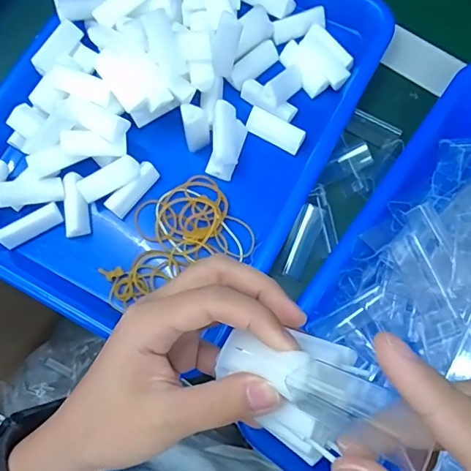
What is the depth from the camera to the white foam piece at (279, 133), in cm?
36.6
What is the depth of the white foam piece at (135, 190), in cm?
35.3
